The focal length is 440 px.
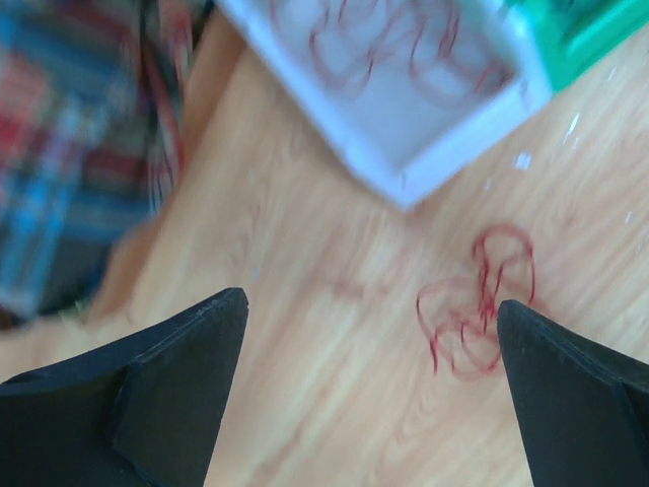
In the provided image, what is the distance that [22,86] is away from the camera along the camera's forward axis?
0.222 m

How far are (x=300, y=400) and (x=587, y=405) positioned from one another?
350 mm

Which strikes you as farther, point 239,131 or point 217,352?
point 239,131

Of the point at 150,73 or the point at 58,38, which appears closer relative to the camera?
the point at 58,38

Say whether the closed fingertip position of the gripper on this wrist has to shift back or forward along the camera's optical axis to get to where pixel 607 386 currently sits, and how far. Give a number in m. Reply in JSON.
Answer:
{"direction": "back", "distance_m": 0.076}

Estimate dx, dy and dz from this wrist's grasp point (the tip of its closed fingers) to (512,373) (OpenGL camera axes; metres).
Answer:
(0.040, -0.019, 0.023)

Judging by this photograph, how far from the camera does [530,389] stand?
0.360ft

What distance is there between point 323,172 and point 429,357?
0.575 ft

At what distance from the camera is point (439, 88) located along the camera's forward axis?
11.86 inches

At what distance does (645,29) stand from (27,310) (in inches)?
16.66

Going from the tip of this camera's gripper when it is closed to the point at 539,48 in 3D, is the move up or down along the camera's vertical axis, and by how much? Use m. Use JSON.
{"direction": "up", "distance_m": 0.126}

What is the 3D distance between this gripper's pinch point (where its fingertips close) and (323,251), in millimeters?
213

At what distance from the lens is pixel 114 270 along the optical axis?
0.359 m

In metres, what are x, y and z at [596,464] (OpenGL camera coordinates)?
(0.051, -0.042, -0.076)

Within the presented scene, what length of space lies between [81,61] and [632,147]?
1.111 ft

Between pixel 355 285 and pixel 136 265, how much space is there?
18.7 cm

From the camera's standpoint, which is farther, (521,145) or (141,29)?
(521,145)

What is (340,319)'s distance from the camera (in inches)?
14.65

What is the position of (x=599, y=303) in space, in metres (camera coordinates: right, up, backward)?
(0.210, -0.046, -0.312)

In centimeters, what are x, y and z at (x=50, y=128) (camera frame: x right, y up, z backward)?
(-13.5, 5.7, -23.2)

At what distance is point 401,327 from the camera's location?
360 mm

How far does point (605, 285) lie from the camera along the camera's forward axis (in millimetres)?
307

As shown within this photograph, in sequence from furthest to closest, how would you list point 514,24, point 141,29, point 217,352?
point 141,29, point 514,24, point 217,352

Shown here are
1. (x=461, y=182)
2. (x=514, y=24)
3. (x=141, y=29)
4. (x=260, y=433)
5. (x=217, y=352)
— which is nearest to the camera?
(x=217, y=352)

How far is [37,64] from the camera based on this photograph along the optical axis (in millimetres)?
223

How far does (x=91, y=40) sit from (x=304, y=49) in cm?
13.7

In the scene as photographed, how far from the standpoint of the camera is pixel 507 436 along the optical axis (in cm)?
36.0
